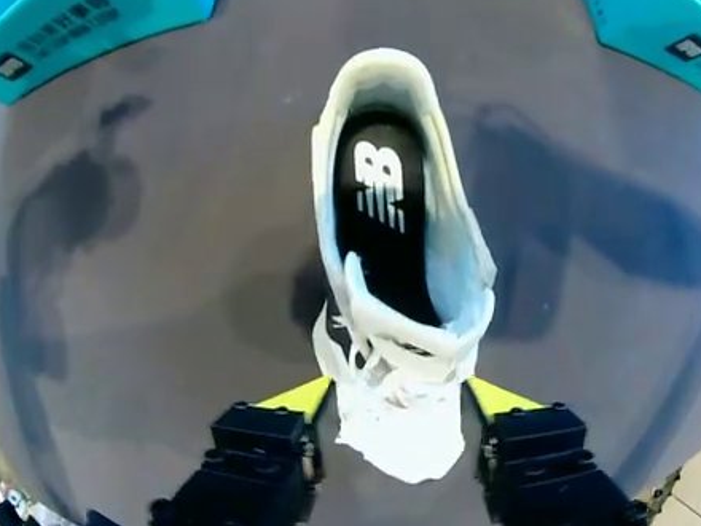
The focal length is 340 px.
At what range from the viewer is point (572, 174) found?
0.813ft

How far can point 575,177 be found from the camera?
0.248 m

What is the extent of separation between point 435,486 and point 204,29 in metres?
0.488

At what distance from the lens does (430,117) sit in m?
0.154

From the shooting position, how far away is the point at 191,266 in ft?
0.831

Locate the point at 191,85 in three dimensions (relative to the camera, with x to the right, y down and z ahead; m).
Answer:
(-0.145, -0.152, 0.241)

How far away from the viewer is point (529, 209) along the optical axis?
0.822ft

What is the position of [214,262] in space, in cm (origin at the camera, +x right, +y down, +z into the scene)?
(-10.9, 0.0, 25.3)

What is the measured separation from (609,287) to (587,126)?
6.37 inches

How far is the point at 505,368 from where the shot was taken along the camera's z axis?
26.0 centimetres

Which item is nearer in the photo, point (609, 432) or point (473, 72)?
point (473, 72)

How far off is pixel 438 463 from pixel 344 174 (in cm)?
20.9

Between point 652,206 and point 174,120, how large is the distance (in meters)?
0.483

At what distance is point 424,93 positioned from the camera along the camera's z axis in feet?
0.461

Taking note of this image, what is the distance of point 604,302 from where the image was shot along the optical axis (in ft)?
0.843

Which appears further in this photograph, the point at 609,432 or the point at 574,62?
the point at 609,432

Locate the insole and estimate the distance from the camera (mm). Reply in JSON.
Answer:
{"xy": [383, 206], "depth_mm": 207}
